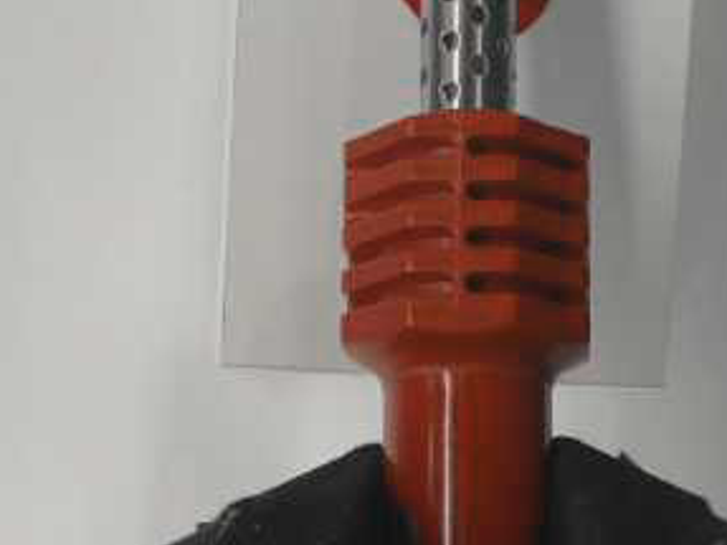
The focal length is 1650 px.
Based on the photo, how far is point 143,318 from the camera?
215 millimetres

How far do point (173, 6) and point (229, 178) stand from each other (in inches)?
1.06

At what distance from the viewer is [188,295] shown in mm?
215

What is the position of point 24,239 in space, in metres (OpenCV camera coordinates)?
(-0.043, -0.004, 0.213)

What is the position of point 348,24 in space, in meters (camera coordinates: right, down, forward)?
(-0.002, -0.030, 0.203)

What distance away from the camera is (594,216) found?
0.206 meters

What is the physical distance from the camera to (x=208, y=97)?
0.706 ft

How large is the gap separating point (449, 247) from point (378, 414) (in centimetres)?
6.9

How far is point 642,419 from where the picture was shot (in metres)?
0.223

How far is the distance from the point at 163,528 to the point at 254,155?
0.166ft

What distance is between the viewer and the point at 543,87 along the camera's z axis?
206 millimetres

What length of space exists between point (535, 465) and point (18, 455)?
85 millimetres

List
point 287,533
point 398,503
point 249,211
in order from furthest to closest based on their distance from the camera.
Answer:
point 249,211
point 398,503
point 287,533

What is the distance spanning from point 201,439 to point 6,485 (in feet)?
0.083

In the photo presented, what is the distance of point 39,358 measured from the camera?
0.699ft

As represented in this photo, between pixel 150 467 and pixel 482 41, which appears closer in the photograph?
pixel 482 41

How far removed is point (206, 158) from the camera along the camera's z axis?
215 mm

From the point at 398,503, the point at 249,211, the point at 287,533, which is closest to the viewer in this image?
the point at 287,533

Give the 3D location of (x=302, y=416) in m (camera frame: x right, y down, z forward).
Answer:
(-0.008, 0.019, 0.217)

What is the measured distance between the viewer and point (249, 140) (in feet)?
0.663

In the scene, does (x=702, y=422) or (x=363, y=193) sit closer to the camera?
(x=363, y=193)

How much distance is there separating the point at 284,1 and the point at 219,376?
49mm

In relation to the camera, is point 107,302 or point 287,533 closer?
point 287,533
